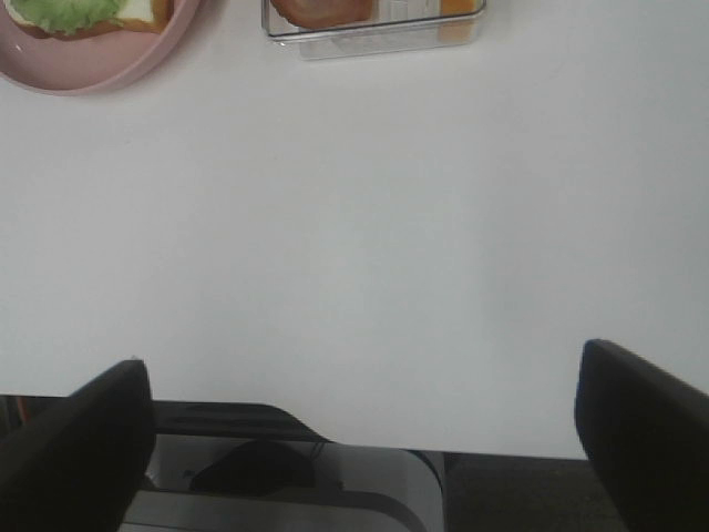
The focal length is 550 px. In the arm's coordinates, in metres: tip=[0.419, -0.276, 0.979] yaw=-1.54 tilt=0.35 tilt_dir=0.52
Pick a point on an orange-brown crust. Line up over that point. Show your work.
Orange-brown crust: at (161, 24)
Going straight down, the gripper lands at: (409, 274)
Error right in the picture ≈ -0.177 m
Error up in the picture ≈ 0.170 m
Picture right, in the arm's axes = (cos(yaw), sin(yaw)) = (cos(-1.54), sin(-1.54)) = (0.031, -1.000)
Picture up, in the arm's axes = (-sin(yaw), cos(yaw)) = (1.000, 0.031)
Move = error right × picture right + error up × picture up = -0.177 × (0.031, -1.000) + 0.170 × (1.000, 0.031) = (0.165, 0.182) m
Target = tip + move = (0.419, -0.276) + (0.165, 0.182) = (0.584, -0.094) m
Length of the move = √(0.165² + 0.182²) = 0.246 m
Lined up before moving (within 0.02 m)? 0.246 ≥ 0.02, so no
